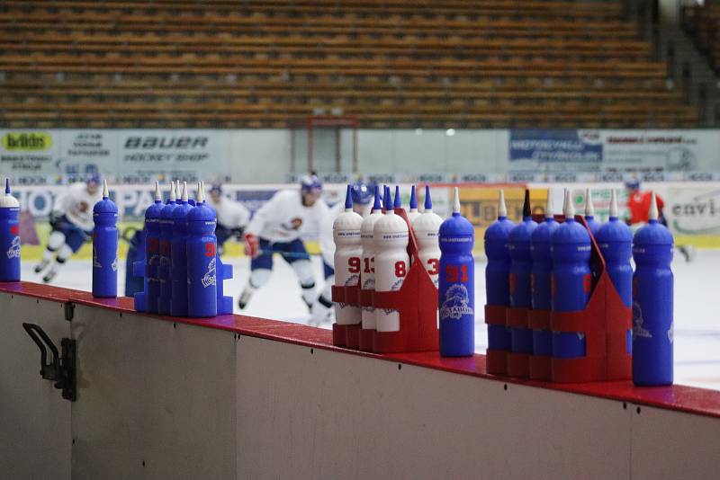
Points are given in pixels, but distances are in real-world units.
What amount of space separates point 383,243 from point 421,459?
2.47 ft

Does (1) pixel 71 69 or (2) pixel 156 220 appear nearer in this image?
(2) pixel 156 220

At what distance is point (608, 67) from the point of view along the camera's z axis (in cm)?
4741

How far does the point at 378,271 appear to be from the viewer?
6.03 m

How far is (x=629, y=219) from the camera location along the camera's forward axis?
31609 millimetres

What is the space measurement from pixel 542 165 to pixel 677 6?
11.3 meters

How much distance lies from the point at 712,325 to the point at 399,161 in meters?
20.3

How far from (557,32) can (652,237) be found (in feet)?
144

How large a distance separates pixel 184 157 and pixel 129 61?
22.0 ft

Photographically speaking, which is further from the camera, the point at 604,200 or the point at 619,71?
the point at 619,71

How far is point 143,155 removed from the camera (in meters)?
37.7

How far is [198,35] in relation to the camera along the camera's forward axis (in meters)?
45.5

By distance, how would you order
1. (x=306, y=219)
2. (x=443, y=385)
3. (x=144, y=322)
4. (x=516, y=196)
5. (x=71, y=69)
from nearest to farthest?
1. (x=443, y=385)
2. (x=144, y=322)
3. (x=306, y=219)
4. (x=516, y=196)
5. (x=71, y=69)

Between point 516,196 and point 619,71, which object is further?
point 619,71

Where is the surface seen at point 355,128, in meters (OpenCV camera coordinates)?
(-0.09, -1.96, 40.91)

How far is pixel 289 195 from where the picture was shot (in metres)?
22.7

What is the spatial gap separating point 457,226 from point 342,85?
39000 mm

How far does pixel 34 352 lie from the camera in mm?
9133

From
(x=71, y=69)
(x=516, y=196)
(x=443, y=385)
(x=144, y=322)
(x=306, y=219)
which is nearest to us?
(x=443, y=385)

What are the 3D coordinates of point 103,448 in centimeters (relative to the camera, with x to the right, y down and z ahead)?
(-91, 74, 825)

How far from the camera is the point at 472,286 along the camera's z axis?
5.92 meters

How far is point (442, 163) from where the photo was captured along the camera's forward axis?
130ft

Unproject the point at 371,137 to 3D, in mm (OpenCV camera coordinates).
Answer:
(191, -1732, 39594)
